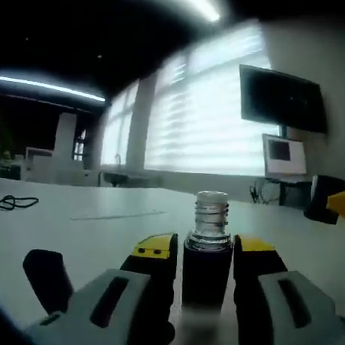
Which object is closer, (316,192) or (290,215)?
(316,192)

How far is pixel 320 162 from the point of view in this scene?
0.705 m

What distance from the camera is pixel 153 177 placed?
205.3 centimetres

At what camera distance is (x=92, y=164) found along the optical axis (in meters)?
4.441

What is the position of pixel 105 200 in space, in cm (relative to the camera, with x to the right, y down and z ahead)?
(-26.8, 11.1, 59.3)

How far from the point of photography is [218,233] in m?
0.087

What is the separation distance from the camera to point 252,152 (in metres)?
1.162

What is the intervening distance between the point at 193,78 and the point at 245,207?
1.752m

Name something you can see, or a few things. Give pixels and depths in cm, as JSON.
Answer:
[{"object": "bottle", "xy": [207, 260], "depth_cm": 8.3}, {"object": "white counter", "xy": [103, 219], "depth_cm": 37.1}]

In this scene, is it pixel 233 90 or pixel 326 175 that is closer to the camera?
pixel 326 175

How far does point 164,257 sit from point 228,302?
0.108 meters

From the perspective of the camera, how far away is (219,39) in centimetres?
149.3

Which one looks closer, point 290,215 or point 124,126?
point 290,215

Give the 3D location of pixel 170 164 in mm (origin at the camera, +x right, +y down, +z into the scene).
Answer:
(-23, -92, 1874)

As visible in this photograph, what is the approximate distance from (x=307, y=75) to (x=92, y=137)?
5400 millimetres

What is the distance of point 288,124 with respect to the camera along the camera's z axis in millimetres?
692

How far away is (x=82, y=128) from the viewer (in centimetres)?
454.2

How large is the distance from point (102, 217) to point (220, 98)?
1505mm
